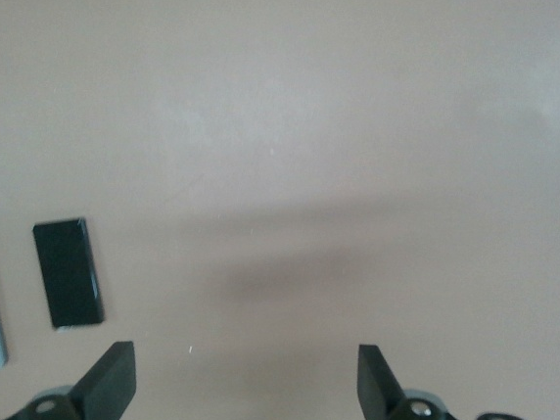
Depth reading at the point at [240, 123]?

approximately 527 mm

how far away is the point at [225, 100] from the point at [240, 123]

approximately 38 mm

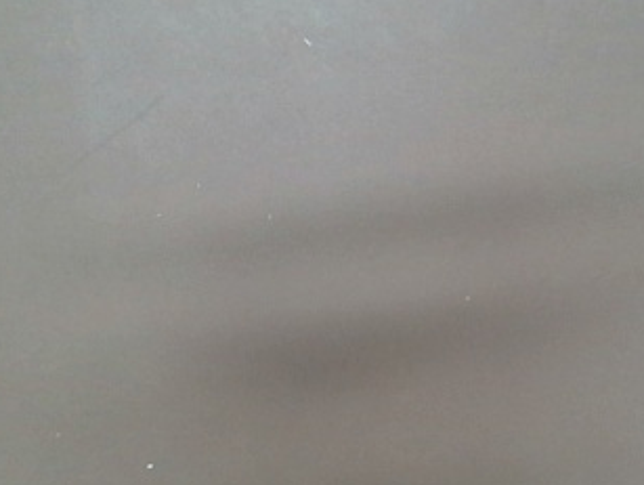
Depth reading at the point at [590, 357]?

approximately 563 mm

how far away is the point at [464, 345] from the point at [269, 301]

approximately 139 mm

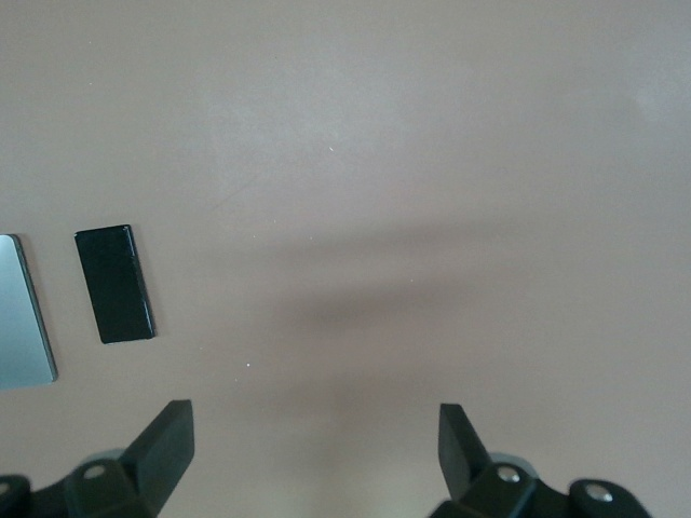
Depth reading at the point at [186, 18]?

approximately 501 mm

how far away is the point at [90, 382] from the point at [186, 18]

approximately 505 mm

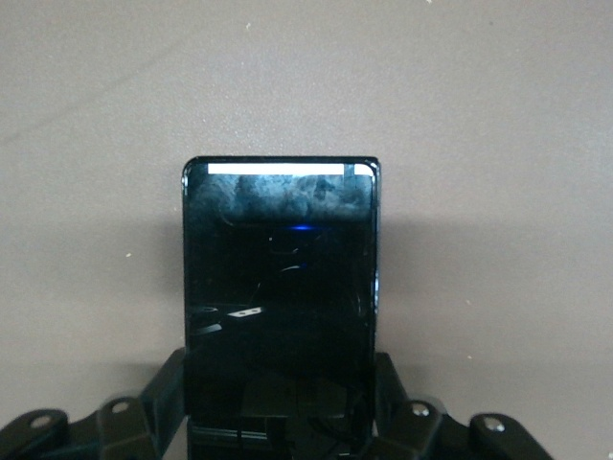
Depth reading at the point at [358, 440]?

approximately 137 mm

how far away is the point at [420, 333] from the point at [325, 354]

approximately 42 mm

